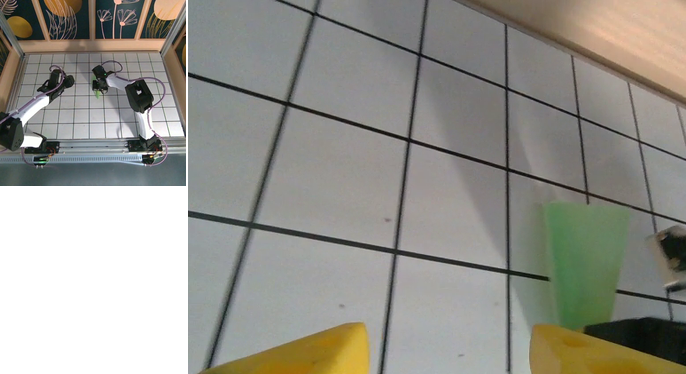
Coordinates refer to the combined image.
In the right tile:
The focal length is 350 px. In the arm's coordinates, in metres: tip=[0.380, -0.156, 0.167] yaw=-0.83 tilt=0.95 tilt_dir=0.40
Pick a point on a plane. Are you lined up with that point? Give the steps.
Plane: pixel (586, 259)
Going straight down, the gripper lands at: (342, 354)
Gap right in the image ≈ 0.203 m
Gap up in the image ≈ 0.083 m
Image right, in the arm's axes = (cos(yaw), sin(yaw)) = (cos(-0.83), sin(-0.83)) = (0.675, -0.738)
Image up, in the arm's axes = (-sin(yaw), cos(yaw)) = (0.738, 0.675)
Move = gap right · image right + gap up · image up = 0.203 · (0.675, -0.738) + 0.083 · (0.738, 0.675) = (0.198, -0.094) m
Target = tip + move = (0.380, -0.156) + (0.198, -0.094) = (0.578, -0.250) m
Distance to move = √(0.198² + (-0.094)²) = 0.219 m
Lined up (within 0.02 m)? 0.219 ≥ 0.02, so no
